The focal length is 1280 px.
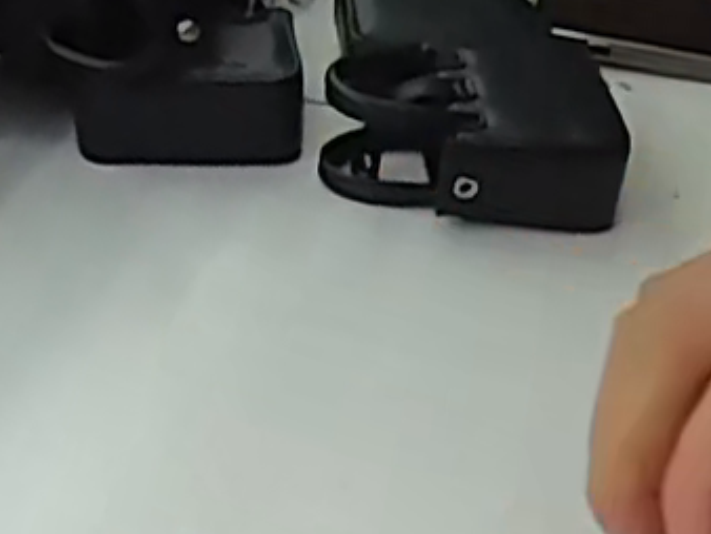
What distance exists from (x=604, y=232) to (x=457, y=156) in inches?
2.34

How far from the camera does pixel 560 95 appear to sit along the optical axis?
0.43 m

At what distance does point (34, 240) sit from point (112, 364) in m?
0.05

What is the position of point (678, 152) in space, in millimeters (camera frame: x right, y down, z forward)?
(129, -46, 500)

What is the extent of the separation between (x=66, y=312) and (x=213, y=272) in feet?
0.16

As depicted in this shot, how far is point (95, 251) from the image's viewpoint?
0.45 m

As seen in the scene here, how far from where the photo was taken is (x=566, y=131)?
0.41 meters

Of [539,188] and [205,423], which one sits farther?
[205,423]

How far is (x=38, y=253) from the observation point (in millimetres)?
440

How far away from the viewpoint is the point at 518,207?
1.379 ft

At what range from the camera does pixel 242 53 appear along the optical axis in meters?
0.45

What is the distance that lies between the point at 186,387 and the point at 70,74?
11.5 centimetres

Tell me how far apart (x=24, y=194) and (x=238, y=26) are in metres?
0.09

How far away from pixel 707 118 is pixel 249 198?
0.20m

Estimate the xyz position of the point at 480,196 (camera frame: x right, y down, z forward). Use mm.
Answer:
(41, -23, 415)

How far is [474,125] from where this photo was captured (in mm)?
413

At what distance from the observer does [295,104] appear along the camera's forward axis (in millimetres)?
440

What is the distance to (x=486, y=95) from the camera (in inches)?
16.62

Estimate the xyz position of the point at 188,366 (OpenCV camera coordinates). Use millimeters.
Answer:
(-58, 34, 457)

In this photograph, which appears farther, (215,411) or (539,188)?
(215,411)
